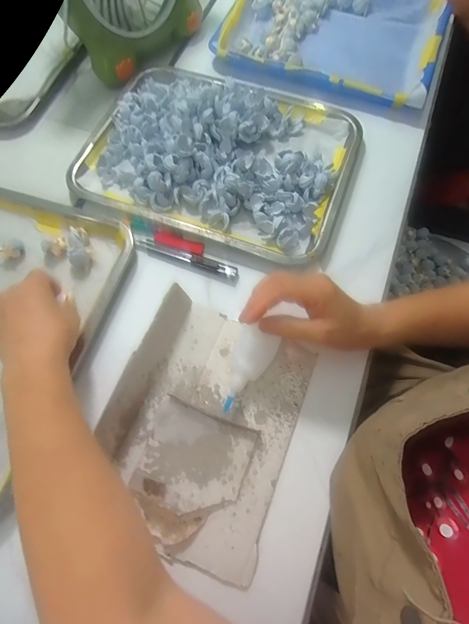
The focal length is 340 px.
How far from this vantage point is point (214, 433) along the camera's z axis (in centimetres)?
34.2

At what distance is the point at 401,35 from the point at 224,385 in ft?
2.028

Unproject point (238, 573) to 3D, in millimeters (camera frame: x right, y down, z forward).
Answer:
(3, 233, 301)

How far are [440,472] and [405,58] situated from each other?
597 mm

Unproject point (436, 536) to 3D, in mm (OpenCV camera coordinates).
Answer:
(128, 143, 216)

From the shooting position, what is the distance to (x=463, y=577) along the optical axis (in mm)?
193

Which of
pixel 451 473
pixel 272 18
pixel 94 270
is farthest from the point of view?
pixel 272 18

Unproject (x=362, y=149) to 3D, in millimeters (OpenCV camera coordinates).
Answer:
(181, -231, 481)

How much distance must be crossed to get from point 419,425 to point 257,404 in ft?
0.569

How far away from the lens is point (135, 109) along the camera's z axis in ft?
1.588

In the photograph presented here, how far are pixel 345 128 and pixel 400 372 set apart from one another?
351 millimetres

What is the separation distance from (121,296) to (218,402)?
0.566ft

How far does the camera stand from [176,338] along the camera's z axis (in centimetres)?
38.0

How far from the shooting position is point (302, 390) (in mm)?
361

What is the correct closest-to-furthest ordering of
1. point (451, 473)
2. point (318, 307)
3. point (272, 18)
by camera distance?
1. point (451, 473)
2. point (318, 307)
3. point (272, 18)

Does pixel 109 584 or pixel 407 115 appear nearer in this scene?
pixel 109 584

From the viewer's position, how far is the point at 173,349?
37.5cm

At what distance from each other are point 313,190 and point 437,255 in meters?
0.523

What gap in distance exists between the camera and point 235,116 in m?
0.452

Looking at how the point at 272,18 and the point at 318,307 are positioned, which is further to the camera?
the point at 272,18

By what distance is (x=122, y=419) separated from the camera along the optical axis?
1.096 ft

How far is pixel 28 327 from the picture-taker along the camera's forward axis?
285 millimetres
